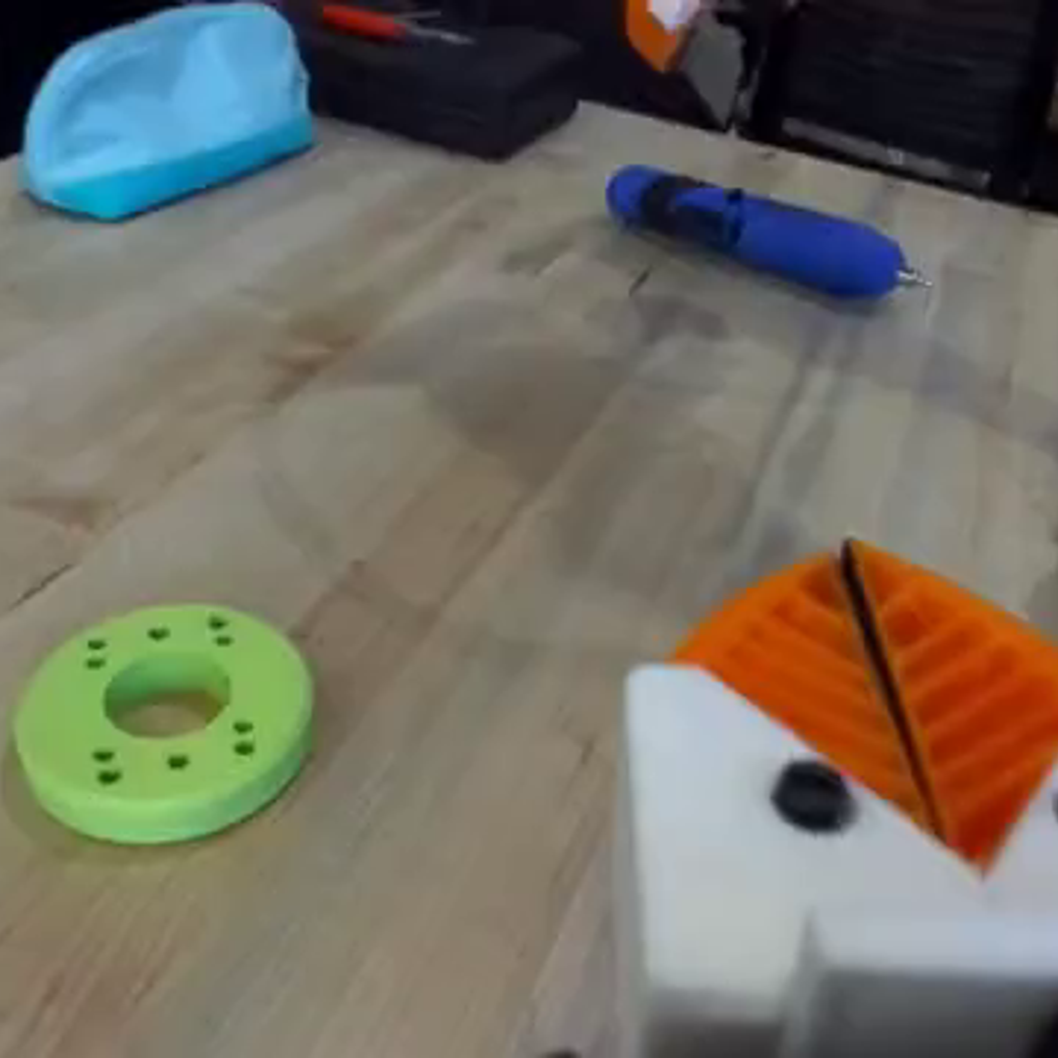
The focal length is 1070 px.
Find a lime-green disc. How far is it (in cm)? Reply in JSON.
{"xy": [133, 789], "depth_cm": 30.8}
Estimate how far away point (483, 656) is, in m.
0.396
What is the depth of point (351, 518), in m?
0.451
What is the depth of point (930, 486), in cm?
52.7
